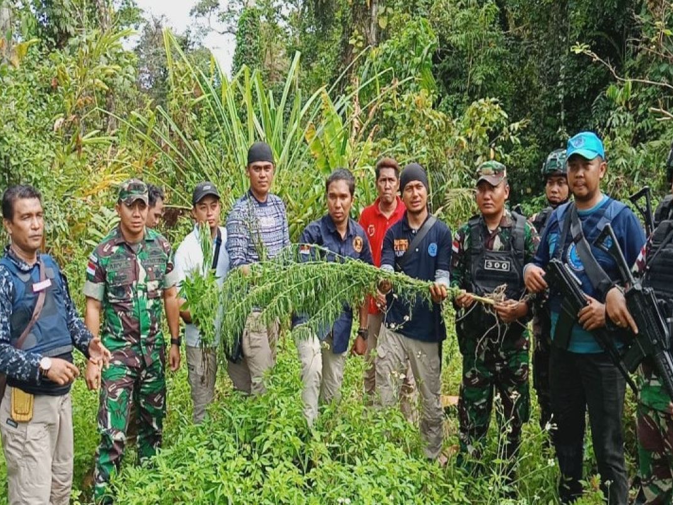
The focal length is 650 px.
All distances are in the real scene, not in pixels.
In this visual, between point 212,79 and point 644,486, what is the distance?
20.8 feet

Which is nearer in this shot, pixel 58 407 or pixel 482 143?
pixel 58 407

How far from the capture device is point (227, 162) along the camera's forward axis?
21.8 ft

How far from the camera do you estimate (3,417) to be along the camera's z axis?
313cm

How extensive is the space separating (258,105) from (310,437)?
4725 millimetres

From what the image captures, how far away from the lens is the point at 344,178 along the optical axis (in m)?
3.87

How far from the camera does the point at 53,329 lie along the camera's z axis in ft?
10.5

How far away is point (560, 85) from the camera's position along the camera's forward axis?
10.5 metres

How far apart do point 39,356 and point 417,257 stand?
81.6 inches

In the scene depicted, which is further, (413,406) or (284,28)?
(284,28)

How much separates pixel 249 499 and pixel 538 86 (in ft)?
32.7

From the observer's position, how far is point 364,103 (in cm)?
827

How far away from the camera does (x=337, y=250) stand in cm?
387

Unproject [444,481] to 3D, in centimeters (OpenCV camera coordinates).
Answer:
(57, 121, 341)

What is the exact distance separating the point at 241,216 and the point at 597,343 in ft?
6.94

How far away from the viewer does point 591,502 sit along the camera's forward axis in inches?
121

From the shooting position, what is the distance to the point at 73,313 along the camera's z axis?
11.3 feet

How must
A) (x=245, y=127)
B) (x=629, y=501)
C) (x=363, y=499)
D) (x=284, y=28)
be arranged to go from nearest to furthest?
1. (x=363, y=499)
2. (x=629, y=501)
3. (x=245, y=127)
4. (x=284, y=28)

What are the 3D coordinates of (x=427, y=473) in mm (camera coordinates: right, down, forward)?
(449, 1084, 3160)

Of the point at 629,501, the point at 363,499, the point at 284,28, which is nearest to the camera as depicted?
the point at 363,499

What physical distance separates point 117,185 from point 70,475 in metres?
4.17

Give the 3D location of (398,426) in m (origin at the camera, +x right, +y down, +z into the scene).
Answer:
(0.33, 0.92, 3.42)

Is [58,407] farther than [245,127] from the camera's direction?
No
